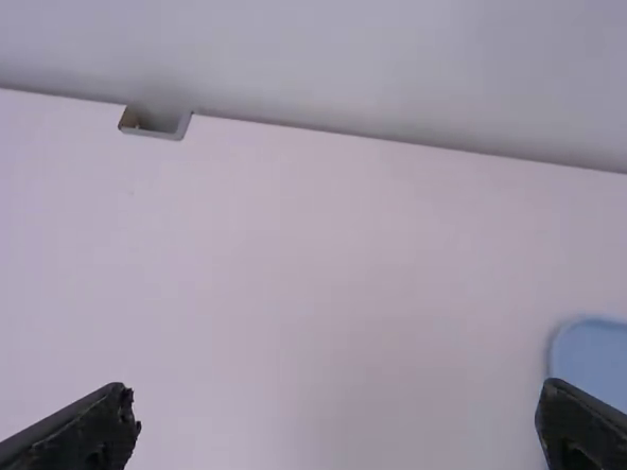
Is the blue tray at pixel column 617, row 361 on the left or right of the gripper as seen in the photo?
Answer: right
Please report the distance between the lens and the blue tray. (Unit: centimetres)
Answer: 30.0 centimeters, roughly.
